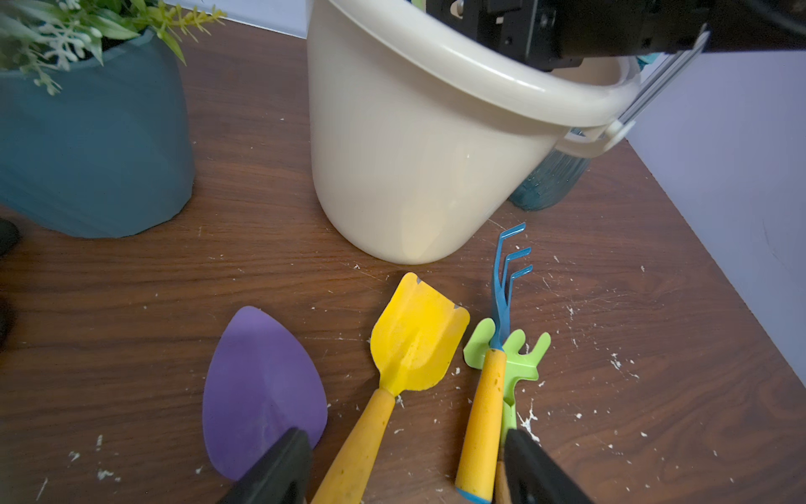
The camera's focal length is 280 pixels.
How far across, left or right, is the purple pointed trowel from the jaws in mm?
=> 94 to the left
How far across, left or right, is the cream plastic bucket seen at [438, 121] from the jaws in mm?
=> 17 to the right
how far ahead along the gripper direction is the purple pointed trowel
Answer in mm.
=> 75
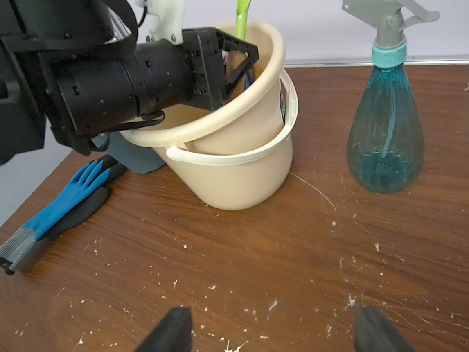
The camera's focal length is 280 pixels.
How far across, left or right, is the teal spray bottle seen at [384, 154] from the jaws in mm?
=> 140 to the right
how far ahead along the gripper direction is the teal spray bottle
Answer in mm.
=> 227
